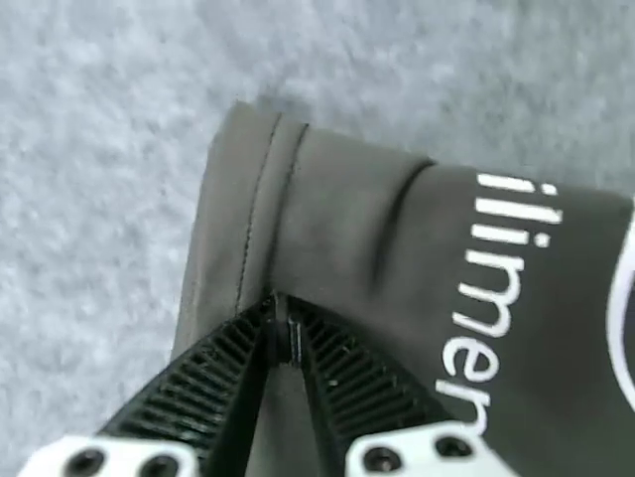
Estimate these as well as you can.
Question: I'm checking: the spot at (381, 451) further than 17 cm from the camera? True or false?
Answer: False.

